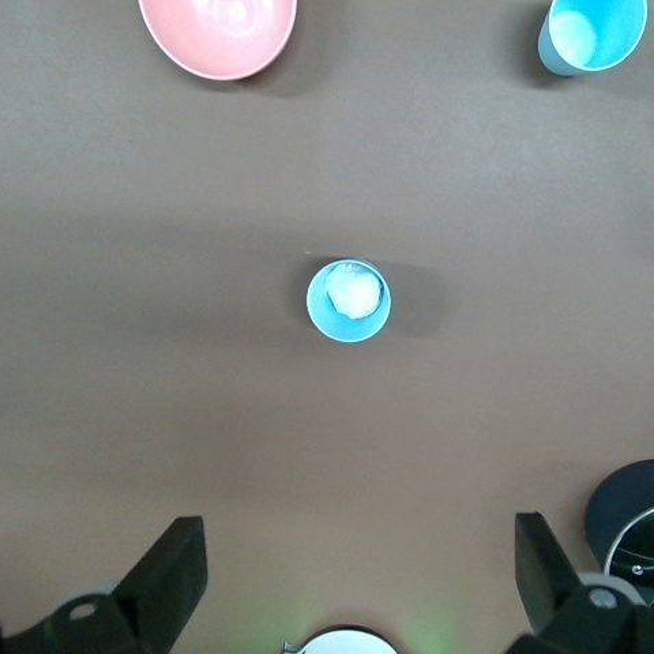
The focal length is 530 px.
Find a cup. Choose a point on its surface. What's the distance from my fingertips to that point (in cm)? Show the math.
Where the fingertips would meet: pixel (362, 521), depth ≈ 16.4 cm
Cup: pixel (589, 34), depth ≈ 48.0 cm
Forward = object depth − fingertip depth = 48.0 − 16.4 = 31.6 cm
Right of the fingertips ≈ 18.7 cm
Down from the fingertips ≈ -33.1 cm
Distance = √(forward² + right² + down²) = √(31.6² + 18.7² + (-33.1)²) = 49.4 cm
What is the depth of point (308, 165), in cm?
52.0
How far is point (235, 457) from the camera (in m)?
0.611
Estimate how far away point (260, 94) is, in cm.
50.2
